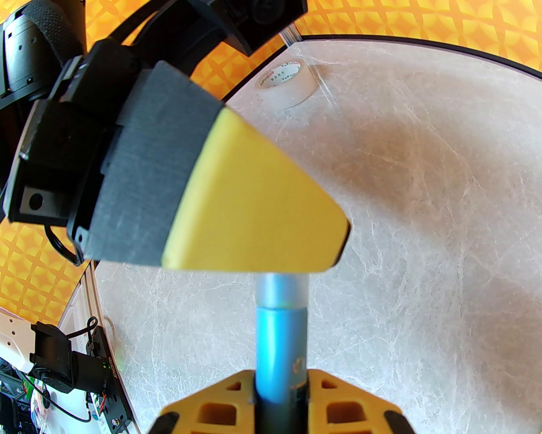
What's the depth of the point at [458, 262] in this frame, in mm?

Looks like 193 millimetres.

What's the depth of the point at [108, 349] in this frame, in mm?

Looks like 364 millimetres.

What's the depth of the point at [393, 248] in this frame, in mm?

Looks like 231 millimetres.

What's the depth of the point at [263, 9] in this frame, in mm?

Looks like 92 millimetres.

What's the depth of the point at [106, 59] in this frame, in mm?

Looks like 61 millimetres.

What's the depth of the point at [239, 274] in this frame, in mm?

Looks like 305 millimetres.

